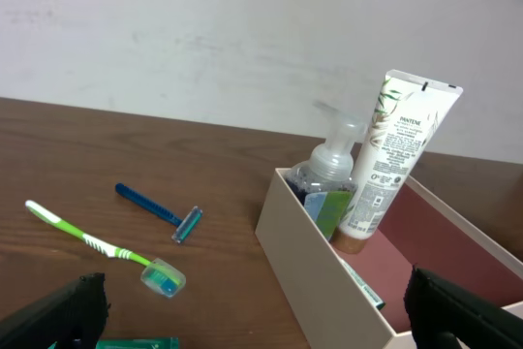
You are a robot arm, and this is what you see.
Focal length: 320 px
Query: If a cover slid in from the right edge of the image, would the tube be hidden before or after the blue handle?
Result: before
Query: From the camera's viewpoint, would 'go left of the tube' be a good hint for finding the blue handle?
Result: yes
Query: Does moving the box located at (x=341, y=321) to the image centre require increasing its x-coordinate?
Result: no
Query: If you kept only the pixel columns with index below width / 2, would the part of the box located at (x=341, y=321) still be visible?
Result: no
